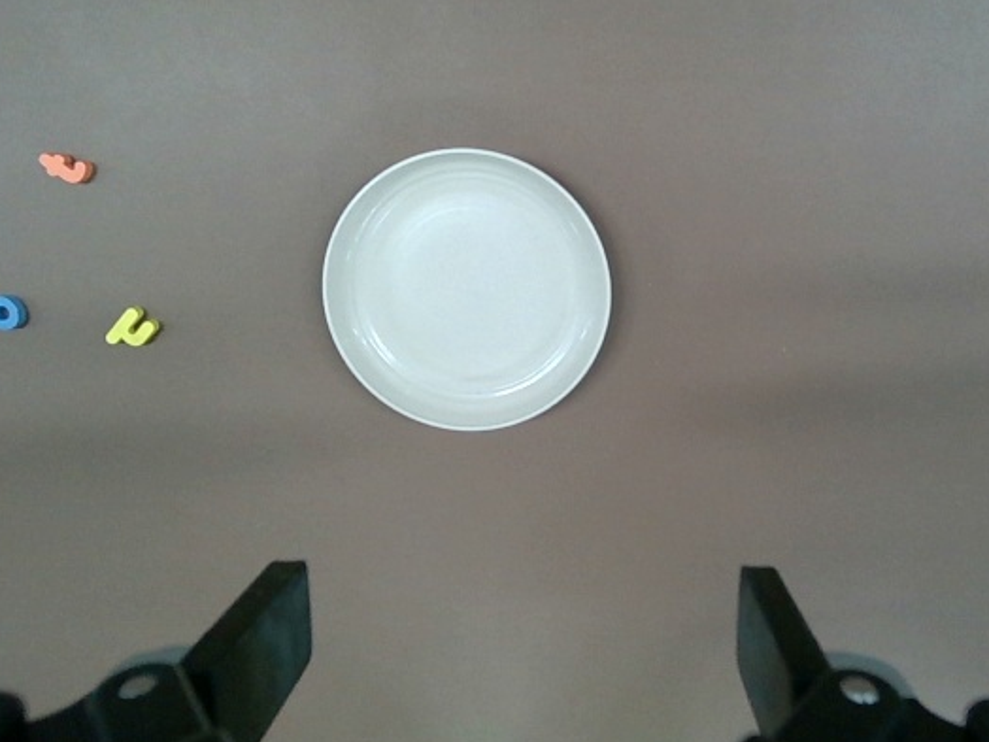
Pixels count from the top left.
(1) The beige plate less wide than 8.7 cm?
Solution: no
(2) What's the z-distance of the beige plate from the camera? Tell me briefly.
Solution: Depth: 51.9 cm.
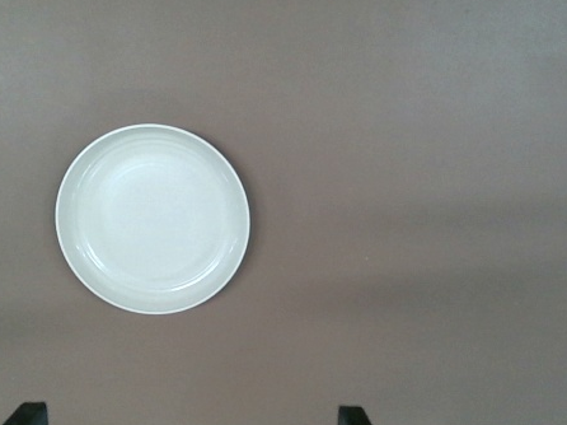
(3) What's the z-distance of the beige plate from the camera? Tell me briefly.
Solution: Depth: 52.0 cm.
